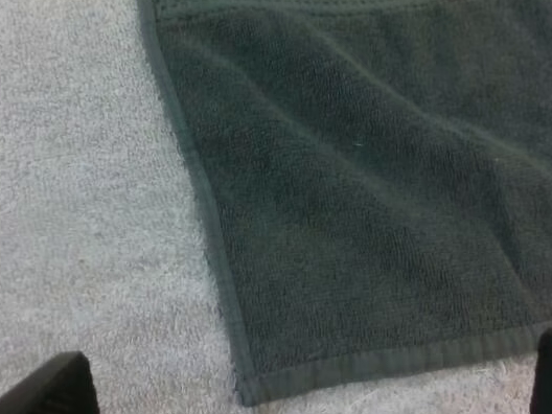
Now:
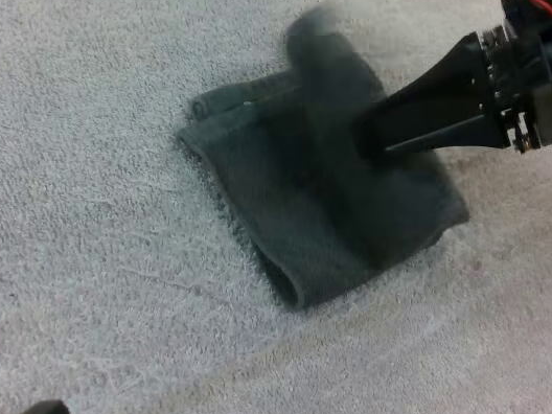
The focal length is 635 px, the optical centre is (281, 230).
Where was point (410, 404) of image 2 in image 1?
out of view
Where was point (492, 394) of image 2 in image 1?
out of view
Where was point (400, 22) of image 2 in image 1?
out of view
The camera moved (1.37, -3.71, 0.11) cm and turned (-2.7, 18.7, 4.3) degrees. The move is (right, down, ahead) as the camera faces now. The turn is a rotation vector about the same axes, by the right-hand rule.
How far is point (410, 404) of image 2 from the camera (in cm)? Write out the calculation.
In image 1: out of view, so can't triangulate
Depth ≈ 34.6 cm
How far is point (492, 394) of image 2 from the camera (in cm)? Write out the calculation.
In image 1: out of view, so can't triangulate
Depth ≈ 37.4 cm
